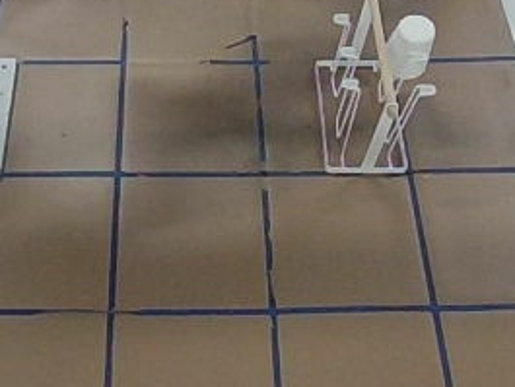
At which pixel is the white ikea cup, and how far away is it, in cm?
(411, 45), 112.0 cm
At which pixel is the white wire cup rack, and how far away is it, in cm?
(364, 111), 123.7 cm
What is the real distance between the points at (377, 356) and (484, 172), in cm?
37.9
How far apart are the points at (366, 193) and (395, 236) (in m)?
0.085
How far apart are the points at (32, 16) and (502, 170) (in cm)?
88.0
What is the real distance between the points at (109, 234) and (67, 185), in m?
0.118
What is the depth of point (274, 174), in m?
1.181
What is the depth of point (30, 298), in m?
1.077
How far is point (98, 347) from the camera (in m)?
1.036
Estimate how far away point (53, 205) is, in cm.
115.0
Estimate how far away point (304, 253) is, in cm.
110.9
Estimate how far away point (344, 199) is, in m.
1.154
